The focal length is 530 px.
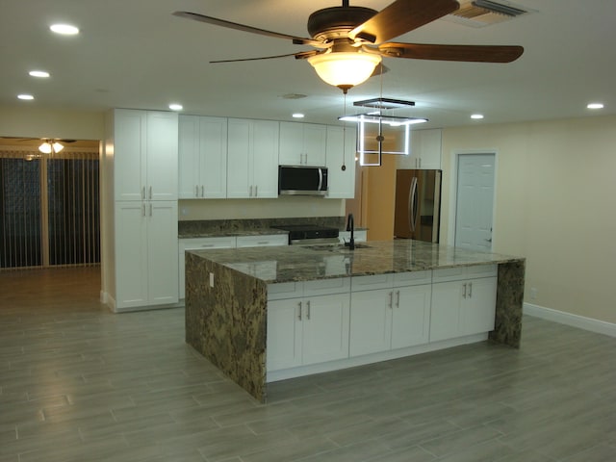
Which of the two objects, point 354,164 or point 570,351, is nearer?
point 570,351

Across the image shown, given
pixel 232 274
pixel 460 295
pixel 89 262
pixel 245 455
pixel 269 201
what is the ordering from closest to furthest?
1. pixel 245 455
2. pixel 232 274
3. pixel 460 295
4. pixel 269 201
5. pixel 89 262

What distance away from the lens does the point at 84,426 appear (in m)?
3.37

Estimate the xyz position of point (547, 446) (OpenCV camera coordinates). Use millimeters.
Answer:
(1472, 1324, 3271)

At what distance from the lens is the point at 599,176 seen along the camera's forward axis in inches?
232

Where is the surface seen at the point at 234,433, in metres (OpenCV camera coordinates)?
(-0.46, 1.27, 3.34)

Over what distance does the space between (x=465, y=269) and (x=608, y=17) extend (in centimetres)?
294

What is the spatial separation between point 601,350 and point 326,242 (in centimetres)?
355

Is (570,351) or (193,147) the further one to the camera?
(193,147)

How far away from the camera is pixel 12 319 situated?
5902 mm

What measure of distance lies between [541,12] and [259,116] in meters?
4.70

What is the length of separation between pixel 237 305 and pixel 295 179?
361cm

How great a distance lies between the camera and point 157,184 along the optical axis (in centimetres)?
638

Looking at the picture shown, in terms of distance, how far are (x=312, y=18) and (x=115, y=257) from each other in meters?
4.82

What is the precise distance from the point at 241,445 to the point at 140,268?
11.8 feet

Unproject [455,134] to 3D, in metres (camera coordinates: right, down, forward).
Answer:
(2.11, -1.38, 7.60)

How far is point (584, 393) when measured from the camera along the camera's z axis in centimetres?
413

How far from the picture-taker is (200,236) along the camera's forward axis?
6.66 m

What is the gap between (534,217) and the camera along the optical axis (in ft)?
21.5

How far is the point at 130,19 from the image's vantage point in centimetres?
267

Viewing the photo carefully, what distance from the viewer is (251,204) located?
25.0 feet

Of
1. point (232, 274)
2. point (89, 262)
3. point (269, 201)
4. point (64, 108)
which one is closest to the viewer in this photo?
point (232, 274)
